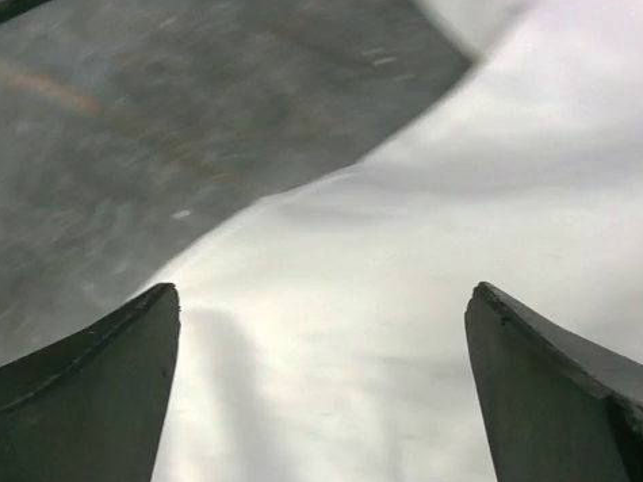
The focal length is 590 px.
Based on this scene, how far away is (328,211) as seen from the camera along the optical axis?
29.7 cm

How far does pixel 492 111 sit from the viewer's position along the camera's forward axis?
28.9 centimetres

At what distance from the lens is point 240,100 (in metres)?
0.31

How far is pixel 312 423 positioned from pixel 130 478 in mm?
187

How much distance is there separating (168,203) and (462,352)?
168 mm

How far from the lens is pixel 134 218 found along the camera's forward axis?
31.3 cm

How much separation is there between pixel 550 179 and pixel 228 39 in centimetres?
18.2

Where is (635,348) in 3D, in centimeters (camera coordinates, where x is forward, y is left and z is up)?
(27.2, -14.7, -5.0)

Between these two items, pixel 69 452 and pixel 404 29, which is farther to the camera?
pixel 404 29

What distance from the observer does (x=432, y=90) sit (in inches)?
11.58

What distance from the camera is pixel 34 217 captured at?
1.055 feet

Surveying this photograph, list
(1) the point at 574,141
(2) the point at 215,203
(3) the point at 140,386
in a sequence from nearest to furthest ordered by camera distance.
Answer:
(3) the point at 140,386
(1) the point at 574,141
(2) the point at 215,203

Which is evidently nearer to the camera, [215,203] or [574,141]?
[574,141]

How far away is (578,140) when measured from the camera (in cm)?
28.2

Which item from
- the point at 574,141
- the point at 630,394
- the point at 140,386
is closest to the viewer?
the point at 630,394

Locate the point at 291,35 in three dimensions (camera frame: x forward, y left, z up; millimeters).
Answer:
(307, 16, 109)

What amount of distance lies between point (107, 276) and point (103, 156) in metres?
0.07

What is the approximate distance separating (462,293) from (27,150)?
0.811 feet

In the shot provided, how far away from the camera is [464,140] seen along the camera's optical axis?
0.29 m

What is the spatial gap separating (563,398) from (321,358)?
0.21 m

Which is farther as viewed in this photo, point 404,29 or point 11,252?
point 11,252

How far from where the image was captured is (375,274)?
29.2 centimetres

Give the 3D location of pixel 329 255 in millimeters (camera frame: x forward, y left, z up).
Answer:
(295, -4, -7)
